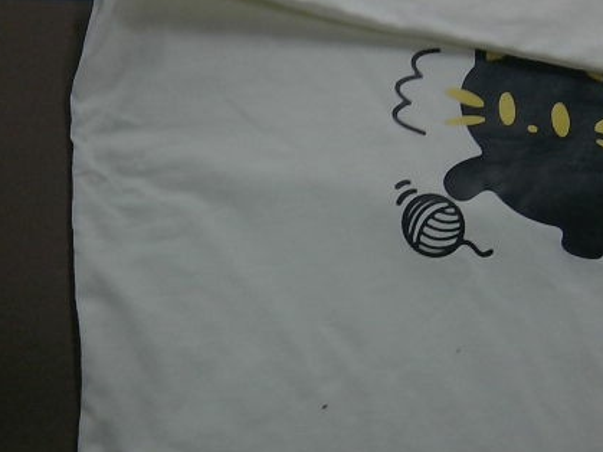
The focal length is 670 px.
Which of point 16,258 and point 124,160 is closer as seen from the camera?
point 16,258

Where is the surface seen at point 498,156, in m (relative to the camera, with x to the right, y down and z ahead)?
(0.097, -0.035, 0.332)

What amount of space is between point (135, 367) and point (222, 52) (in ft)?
0.477

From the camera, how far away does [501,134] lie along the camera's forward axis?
13.26 inches

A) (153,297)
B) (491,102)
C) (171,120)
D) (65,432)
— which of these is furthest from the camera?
(491,102)

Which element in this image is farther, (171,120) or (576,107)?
(576,107)

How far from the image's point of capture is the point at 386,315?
29.8 centimetres

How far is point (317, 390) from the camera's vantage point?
28.2 centimetres

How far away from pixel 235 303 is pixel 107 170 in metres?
0.079

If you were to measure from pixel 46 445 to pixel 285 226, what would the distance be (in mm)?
130

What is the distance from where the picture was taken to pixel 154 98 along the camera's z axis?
0.299 meters

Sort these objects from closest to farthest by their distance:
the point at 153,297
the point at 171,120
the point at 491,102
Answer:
1. the point at 153,297
2. the point at 171,120
3. the point at 491,102

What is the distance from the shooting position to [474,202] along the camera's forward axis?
321 millimetres

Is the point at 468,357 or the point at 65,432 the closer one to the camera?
the point at 65,432

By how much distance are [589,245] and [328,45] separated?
0.161 m

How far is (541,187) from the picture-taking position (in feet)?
1.092

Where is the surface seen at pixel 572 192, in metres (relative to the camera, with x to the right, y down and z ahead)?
(0.135, -0.017, 0.336)

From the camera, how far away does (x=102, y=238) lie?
278 millimetres

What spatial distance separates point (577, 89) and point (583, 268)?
9.8 cm

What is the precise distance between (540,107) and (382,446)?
0.190 meters

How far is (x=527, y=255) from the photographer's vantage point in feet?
1.054

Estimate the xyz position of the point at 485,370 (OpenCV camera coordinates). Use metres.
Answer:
(0.083, 0.065, 0.302)

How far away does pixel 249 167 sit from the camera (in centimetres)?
29.7
